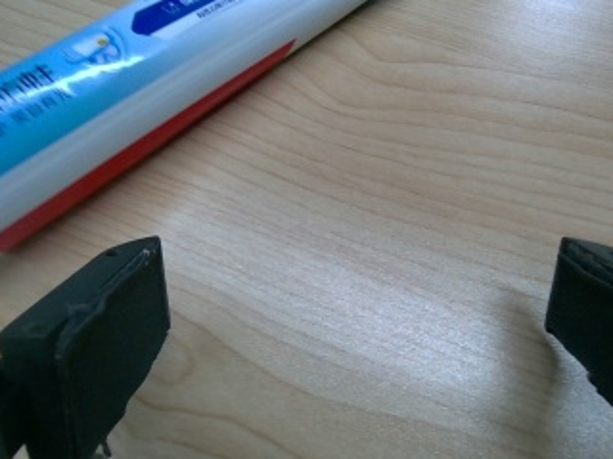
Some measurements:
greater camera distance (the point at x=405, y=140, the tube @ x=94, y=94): the point at x=405, y=140
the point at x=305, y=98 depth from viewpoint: 14.3 cm
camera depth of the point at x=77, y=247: 12.4 cm
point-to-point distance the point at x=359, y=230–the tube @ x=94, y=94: 8.0 cm
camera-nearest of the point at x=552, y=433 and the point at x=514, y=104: the point at x=552, y=433
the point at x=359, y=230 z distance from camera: 11.9 cm
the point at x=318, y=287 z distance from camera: 11.2 cm
